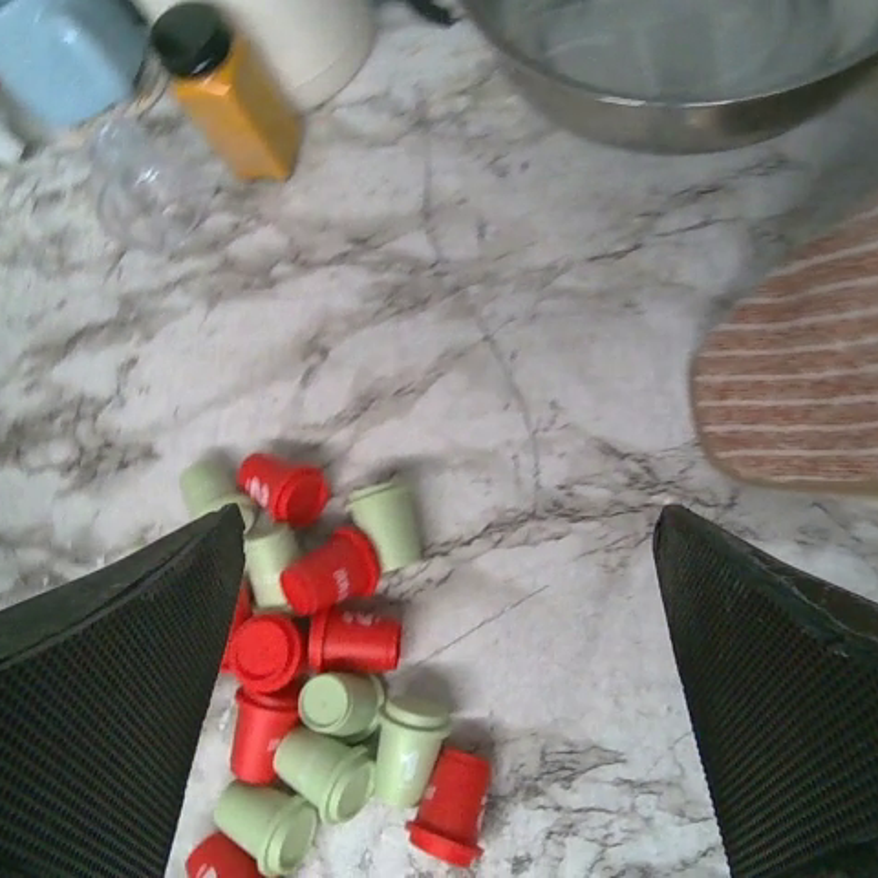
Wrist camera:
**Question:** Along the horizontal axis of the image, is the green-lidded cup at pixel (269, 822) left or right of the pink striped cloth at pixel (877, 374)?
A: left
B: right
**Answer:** A

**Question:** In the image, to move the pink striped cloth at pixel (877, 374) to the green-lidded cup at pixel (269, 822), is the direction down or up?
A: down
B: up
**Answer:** A

